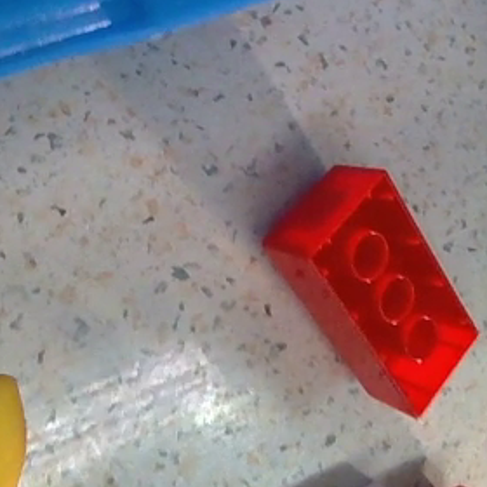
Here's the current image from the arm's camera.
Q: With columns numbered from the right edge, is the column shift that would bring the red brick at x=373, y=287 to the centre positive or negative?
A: positive
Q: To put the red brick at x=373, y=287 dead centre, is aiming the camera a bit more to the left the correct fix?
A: no
